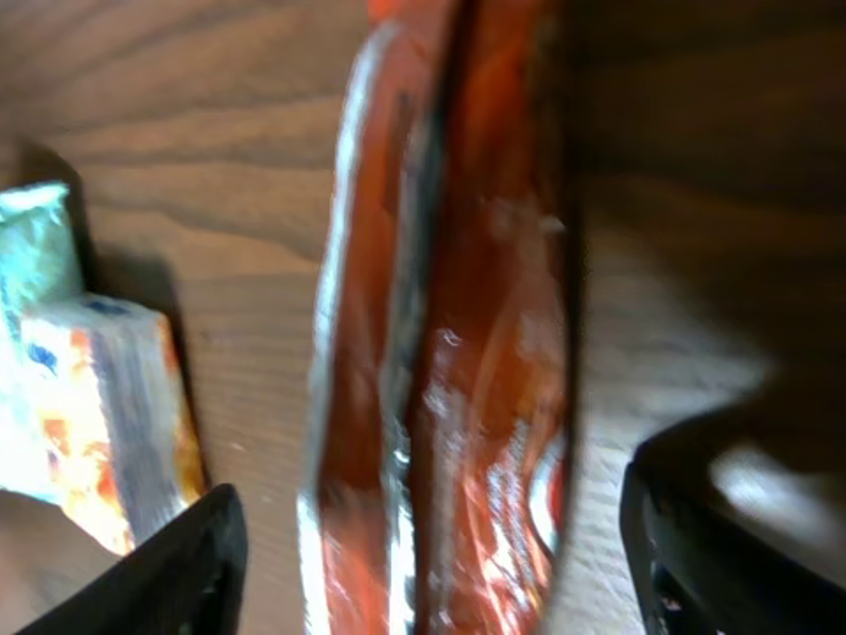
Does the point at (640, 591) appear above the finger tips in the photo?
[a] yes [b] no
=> b
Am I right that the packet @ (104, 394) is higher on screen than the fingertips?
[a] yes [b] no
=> a
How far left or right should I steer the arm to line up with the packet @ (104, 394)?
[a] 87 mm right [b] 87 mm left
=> b
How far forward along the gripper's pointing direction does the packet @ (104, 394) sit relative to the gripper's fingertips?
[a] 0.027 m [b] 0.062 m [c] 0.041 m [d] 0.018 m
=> b
